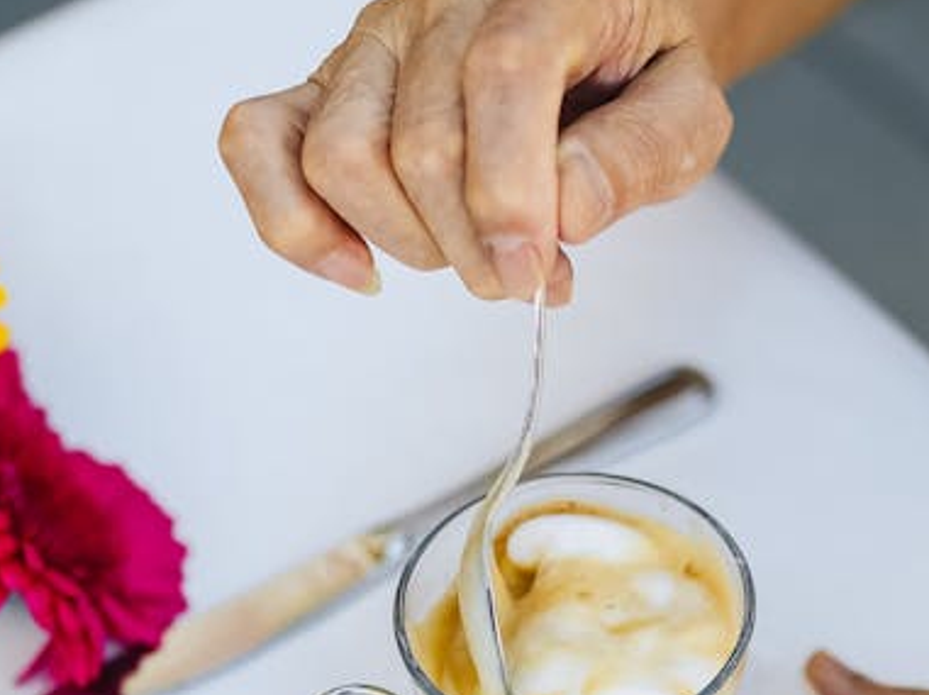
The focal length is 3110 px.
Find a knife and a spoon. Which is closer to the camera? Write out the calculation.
Knife: pixel (398, 540), depth ≈ 90.3 cm
Spoon: pixel (481, 540), depth ≈ 78.3 cm
Depths: 78.3 < 90.3
Closer: spoon
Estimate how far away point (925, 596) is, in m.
0.898
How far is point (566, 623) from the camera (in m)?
0.798
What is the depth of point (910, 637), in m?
0.890
